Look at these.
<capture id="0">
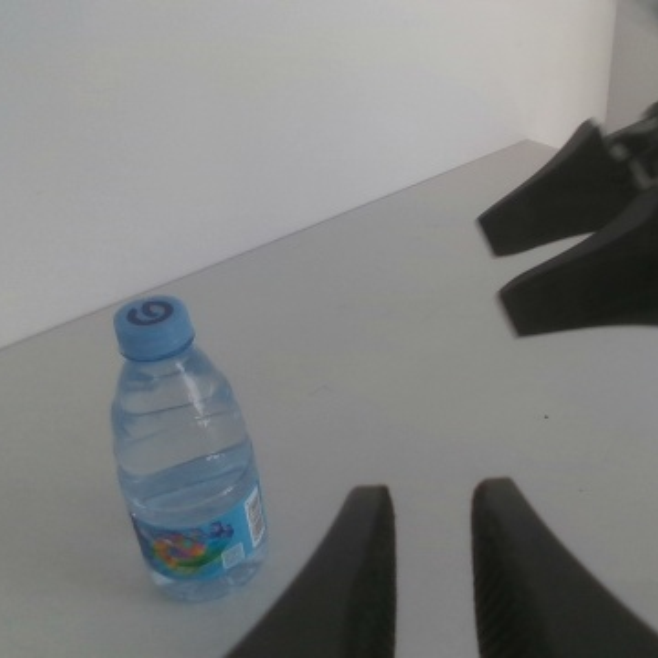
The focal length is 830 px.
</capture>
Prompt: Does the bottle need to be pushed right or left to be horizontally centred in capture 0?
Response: right

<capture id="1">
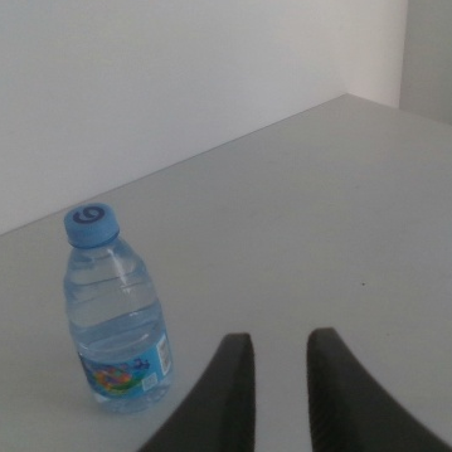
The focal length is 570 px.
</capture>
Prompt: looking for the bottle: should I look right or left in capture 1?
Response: left

